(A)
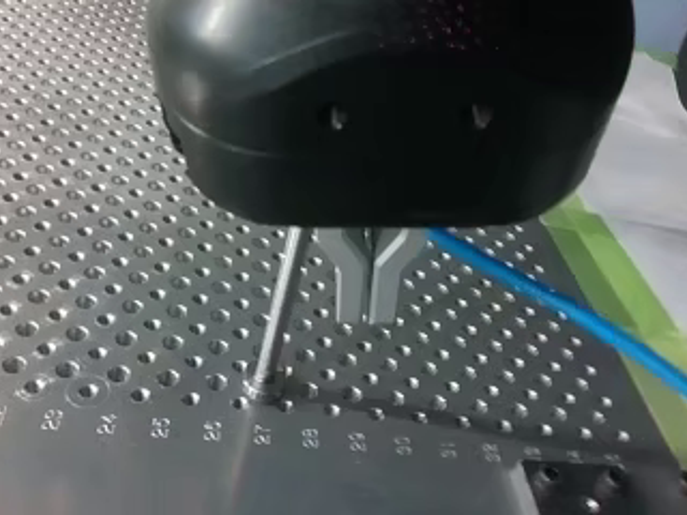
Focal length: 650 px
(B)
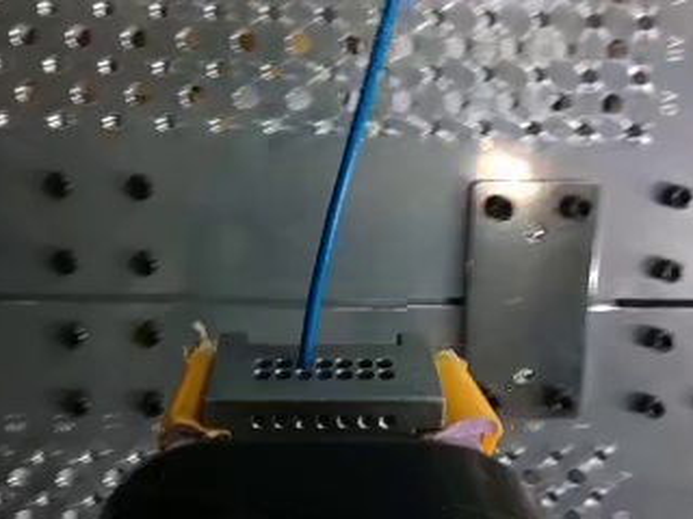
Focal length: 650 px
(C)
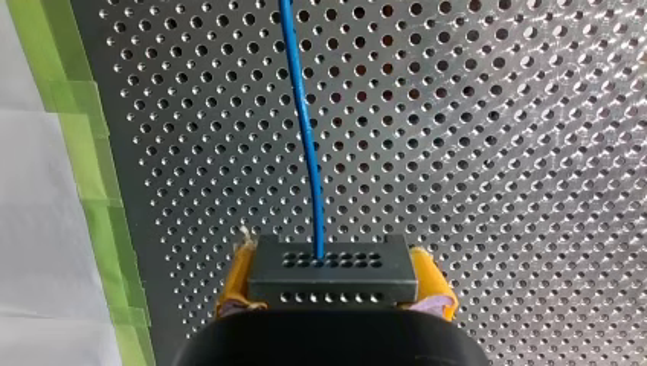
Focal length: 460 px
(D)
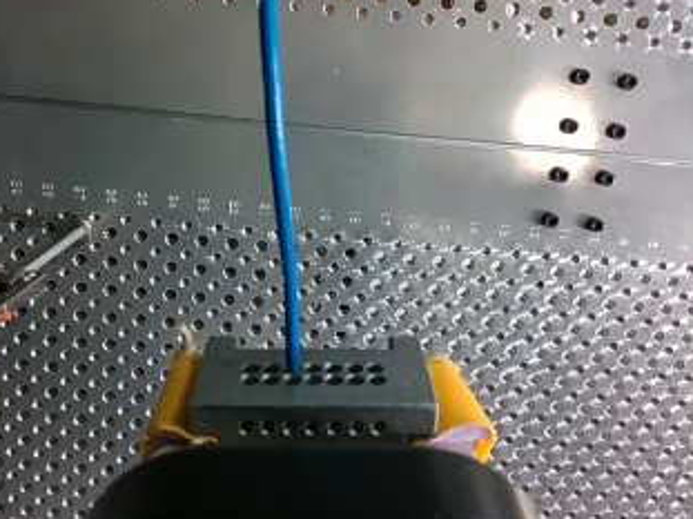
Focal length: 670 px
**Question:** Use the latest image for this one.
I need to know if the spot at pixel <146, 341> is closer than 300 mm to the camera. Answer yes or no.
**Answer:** no

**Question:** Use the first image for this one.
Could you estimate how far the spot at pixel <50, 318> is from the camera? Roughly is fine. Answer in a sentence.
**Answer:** Looking through the camera, the spot at pixel <50, 318> is about 279 mm away.

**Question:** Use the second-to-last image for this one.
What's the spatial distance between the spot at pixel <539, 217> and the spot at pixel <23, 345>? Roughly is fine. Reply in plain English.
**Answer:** Straight-line distance, the spot at pixel <539, 217> to the spot at pixel <23, 345>: 578 mm.

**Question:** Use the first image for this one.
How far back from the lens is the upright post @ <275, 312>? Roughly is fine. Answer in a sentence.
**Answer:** From where the picture was taken, the upright post @ <275, 312> is about 248 mm away.

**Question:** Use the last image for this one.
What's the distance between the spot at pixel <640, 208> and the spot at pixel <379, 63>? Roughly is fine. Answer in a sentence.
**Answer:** The Euclidean distance from the spot at pixel <640, 208> to the spot at pixel <379, 63> measures 197 mm.

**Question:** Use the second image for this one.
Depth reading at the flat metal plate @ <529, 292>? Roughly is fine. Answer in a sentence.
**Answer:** The distance from the camera to the flat metal plate @ <529, 292> is 267 mm.

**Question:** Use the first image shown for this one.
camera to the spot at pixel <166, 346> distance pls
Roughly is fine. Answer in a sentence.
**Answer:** The spot at pixel <166, 346> lies at roughly 285 mm from the camera.

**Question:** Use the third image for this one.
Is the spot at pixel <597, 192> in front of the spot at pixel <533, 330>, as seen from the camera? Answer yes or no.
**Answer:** yes

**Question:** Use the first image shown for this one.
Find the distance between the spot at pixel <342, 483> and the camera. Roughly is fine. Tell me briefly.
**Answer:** The depth of the spot at pixel <342, 483> is 251 mm.

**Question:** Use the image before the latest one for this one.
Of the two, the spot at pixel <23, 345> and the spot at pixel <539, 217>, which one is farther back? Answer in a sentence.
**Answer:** Of the spot at pixel <23, 345> and the spot at pixel <539, 217>, the camera is farther from the spot at pixel <23, 345>.

